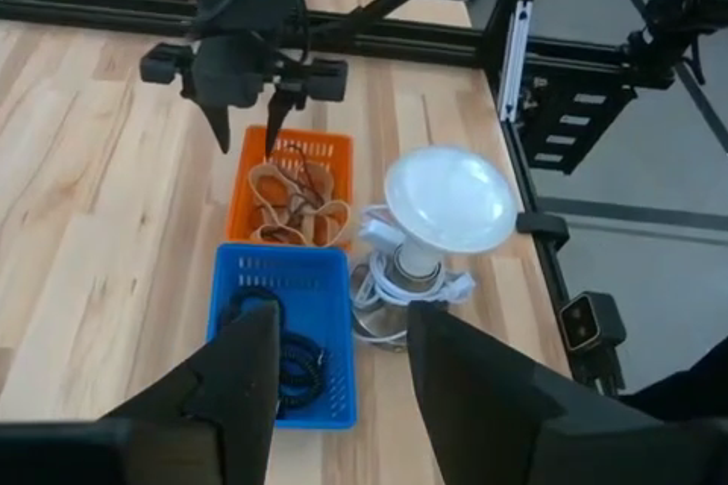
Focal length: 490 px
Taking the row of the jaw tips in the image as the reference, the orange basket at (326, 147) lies above it.
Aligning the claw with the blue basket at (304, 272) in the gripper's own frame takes 12 millimetres left and 130 millimetres down.
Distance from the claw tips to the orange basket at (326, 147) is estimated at 441 millimetres.
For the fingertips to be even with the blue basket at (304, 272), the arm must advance 318 millimetres.
